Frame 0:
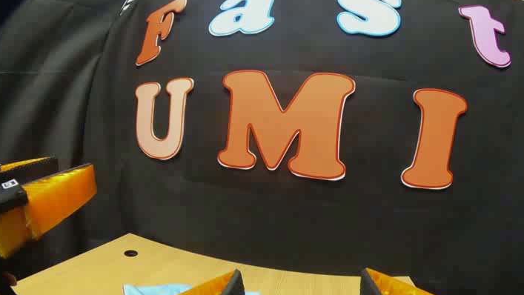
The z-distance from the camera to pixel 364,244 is 0.572 m.
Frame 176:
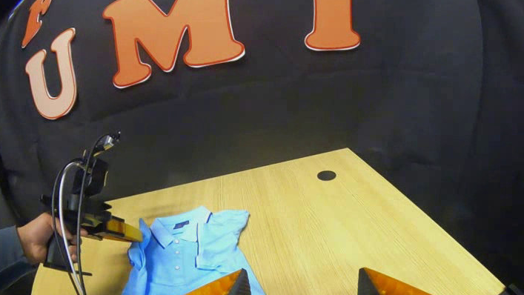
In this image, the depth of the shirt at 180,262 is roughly 0.391 m.
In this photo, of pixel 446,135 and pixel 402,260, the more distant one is pixel 446,135.
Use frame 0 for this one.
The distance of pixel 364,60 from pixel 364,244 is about 0.587 m.
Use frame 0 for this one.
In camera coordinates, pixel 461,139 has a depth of 0.470 m.
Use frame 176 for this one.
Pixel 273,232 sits 0.443 m from the camera.
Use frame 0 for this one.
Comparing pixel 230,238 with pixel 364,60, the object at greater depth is pixel 230,238.
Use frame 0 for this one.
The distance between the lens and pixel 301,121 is 0.606 m.
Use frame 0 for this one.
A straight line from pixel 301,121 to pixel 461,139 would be 0.445 m long.
